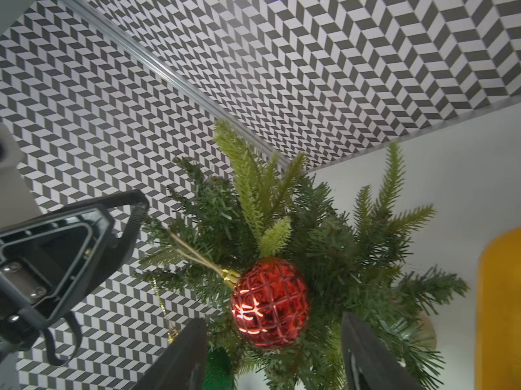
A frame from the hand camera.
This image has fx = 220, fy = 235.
* **the red ball at <269, 302> from gripper fingertips:** 3.7 centimeters
